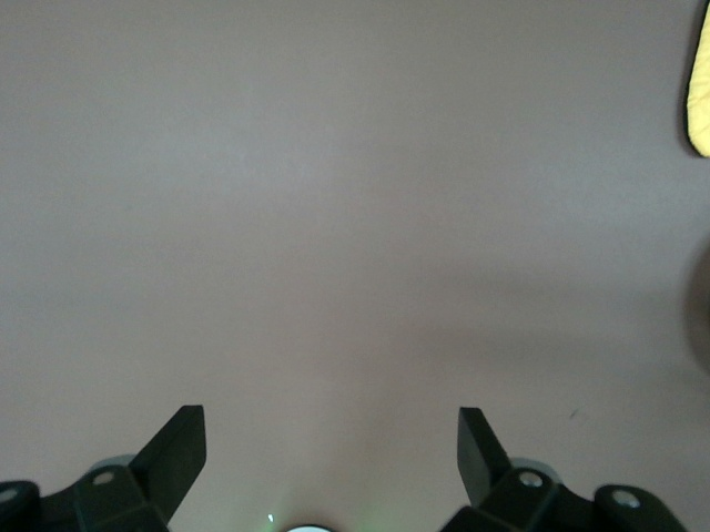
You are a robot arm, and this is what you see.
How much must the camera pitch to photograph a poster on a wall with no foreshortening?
About 82°.
